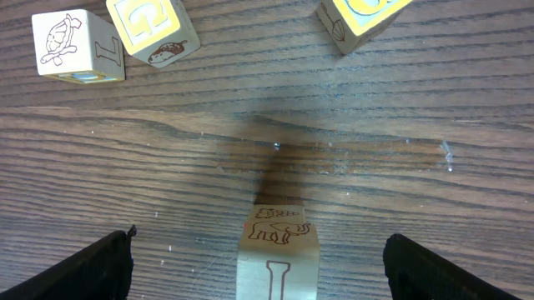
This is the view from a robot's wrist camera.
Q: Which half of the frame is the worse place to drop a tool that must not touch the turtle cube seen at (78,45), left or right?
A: Left
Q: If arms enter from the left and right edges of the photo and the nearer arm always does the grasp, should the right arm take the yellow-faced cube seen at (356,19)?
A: Yes
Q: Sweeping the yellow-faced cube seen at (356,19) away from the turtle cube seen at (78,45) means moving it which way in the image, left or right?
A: Right
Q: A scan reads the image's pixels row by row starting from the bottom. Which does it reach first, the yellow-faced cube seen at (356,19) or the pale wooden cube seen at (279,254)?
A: The pale wooden cube
